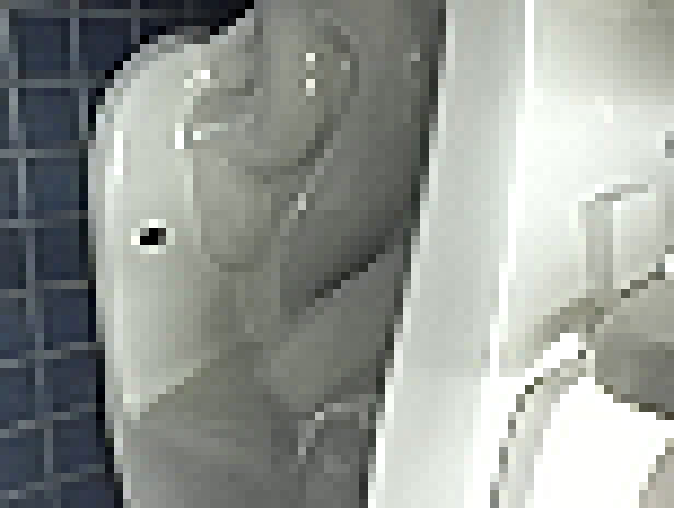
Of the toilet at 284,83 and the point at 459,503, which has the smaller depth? Pretty sure it's the point at 459,503.
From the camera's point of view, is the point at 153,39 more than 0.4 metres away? yes
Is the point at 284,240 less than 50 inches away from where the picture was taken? yes
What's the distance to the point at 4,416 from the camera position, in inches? It's roughly 23.5 inches from the lens.
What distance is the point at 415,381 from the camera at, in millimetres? Close to 294 millimetres.
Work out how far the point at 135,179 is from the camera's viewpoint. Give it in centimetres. Roughly 62.9 centimetres.
